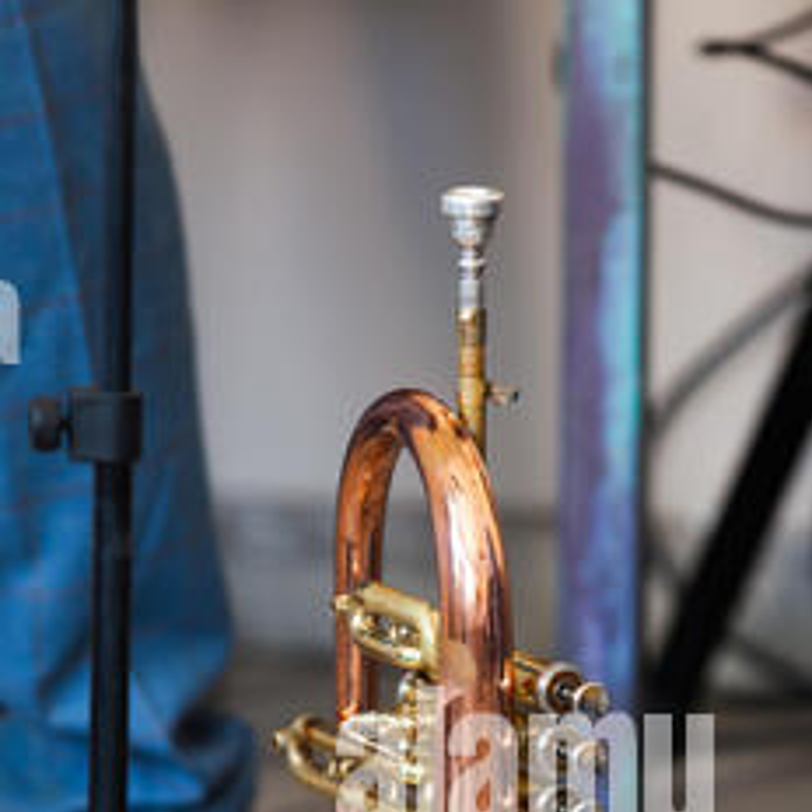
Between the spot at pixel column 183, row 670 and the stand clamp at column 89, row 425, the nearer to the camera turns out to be the stand clamp at column 89, row 425.
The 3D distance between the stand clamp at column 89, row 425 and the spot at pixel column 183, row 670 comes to 0.60 metres.
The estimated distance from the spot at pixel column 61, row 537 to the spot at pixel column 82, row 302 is 0.12 metres.
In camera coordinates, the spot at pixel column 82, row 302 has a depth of 1.98 metres.
